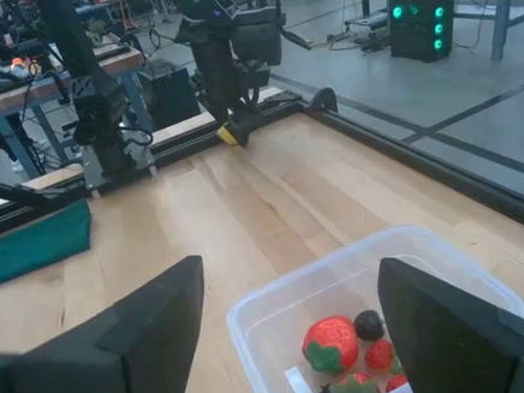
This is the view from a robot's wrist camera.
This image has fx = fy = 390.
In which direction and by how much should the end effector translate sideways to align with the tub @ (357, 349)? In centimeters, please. 6.7 cm right, approximately.
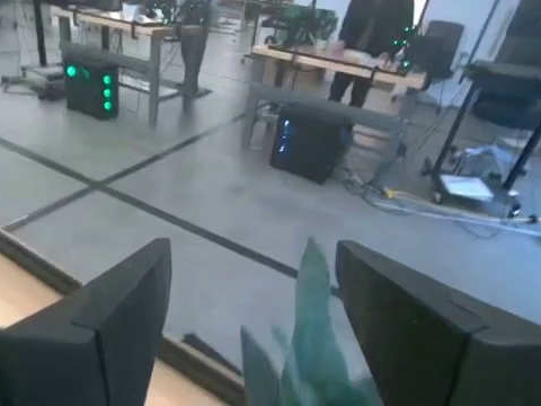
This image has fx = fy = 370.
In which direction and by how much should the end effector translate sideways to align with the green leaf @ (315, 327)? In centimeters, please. 5.7 cm right, approximately.
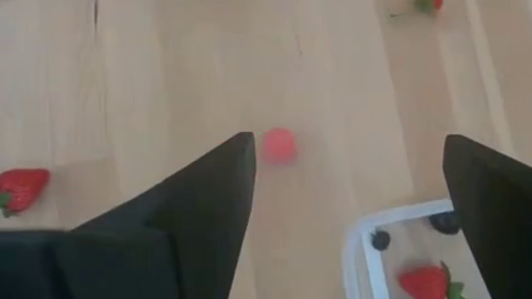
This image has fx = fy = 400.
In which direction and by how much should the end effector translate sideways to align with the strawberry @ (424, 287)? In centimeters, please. 7.9 cm right, approximately.
